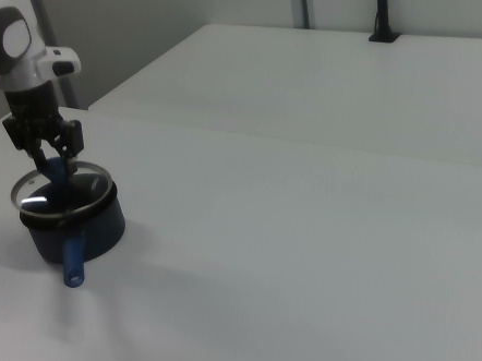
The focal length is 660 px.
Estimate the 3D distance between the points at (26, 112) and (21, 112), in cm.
1.0
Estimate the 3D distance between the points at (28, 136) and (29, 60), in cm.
15.7
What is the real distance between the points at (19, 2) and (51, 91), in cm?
15.6
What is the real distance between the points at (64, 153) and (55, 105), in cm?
8.5
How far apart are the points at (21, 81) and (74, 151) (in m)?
0.15
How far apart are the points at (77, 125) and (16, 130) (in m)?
0.12
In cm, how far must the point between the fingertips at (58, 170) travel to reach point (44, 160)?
3.3
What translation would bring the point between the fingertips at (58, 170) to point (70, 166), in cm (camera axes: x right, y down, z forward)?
3.0, -0.7, -2.7
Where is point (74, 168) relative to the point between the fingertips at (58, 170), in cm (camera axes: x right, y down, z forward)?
3.6, -0.4, -2.2
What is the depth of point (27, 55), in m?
1.01
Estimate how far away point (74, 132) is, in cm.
109.6
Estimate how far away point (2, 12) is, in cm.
93.0
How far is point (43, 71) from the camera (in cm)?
103.4
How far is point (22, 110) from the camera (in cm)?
105.8
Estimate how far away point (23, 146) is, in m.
1.15
